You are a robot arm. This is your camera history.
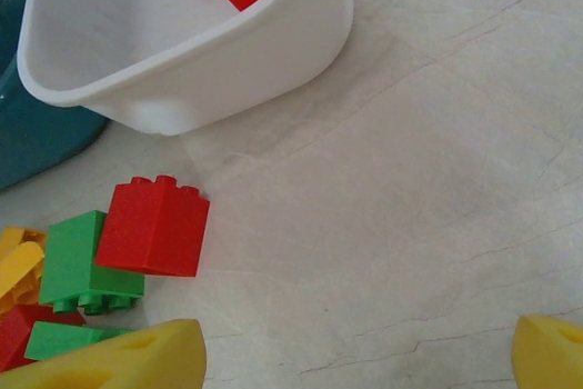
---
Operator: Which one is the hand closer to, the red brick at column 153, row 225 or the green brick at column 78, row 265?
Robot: red brick
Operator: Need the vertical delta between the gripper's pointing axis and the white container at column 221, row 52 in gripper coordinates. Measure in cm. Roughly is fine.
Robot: 4 up
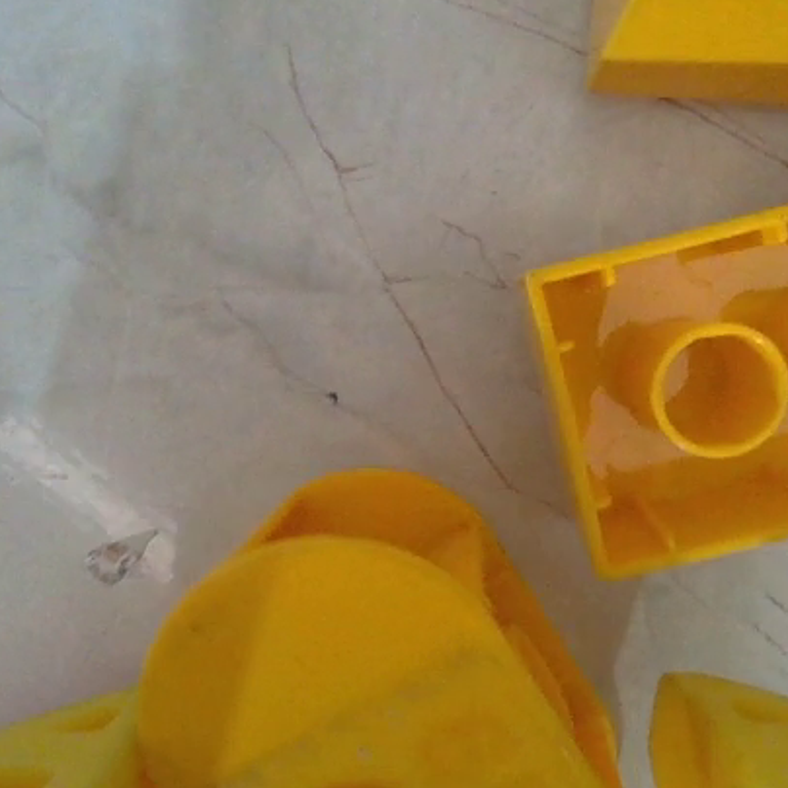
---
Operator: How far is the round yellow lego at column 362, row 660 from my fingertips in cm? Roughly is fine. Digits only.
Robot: 3
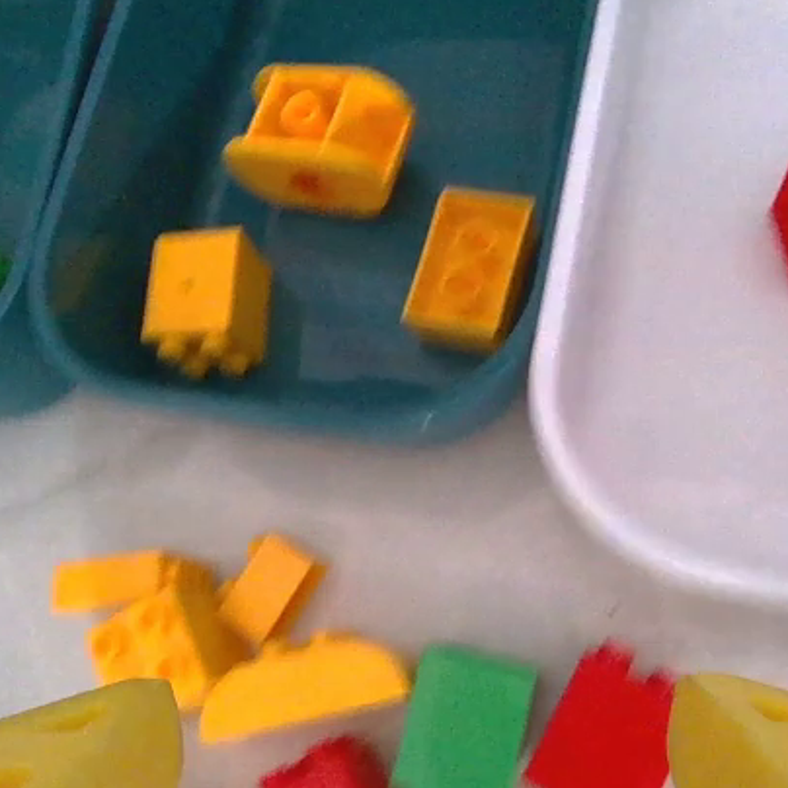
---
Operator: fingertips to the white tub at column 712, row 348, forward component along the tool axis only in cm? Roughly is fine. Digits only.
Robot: 16
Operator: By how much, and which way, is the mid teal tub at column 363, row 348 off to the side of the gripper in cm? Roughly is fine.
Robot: 2 left
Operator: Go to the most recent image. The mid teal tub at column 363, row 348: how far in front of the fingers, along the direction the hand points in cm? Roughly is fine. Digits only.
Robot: 19
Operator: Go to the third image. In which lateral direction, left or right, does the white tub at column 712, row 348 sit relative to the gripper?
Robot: right
